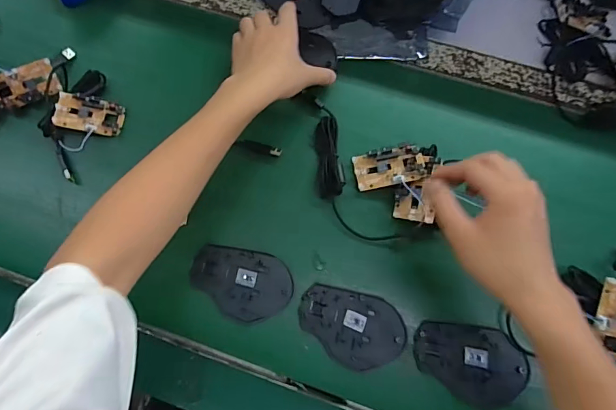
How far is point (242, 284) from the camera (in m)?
0.438
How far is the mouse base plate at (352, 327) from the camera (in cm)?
42.6
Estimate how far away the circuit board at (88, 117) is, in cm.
50.8
